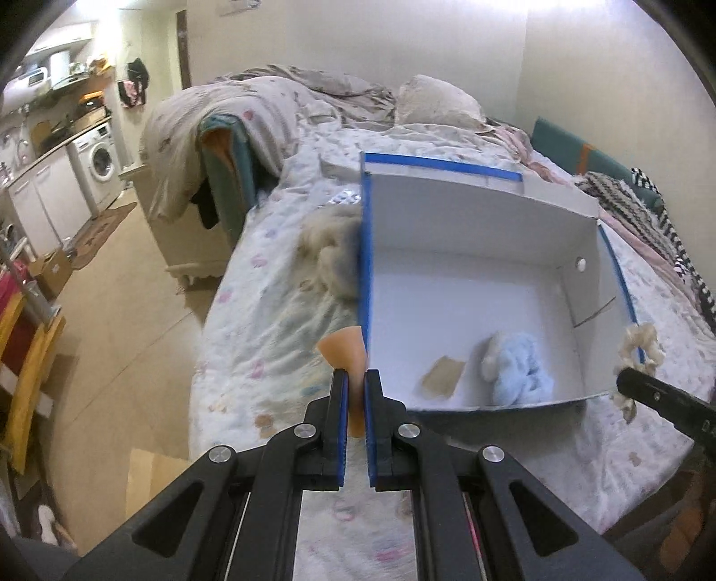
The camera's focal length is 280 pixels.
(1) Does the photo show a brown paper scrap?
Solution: Yep
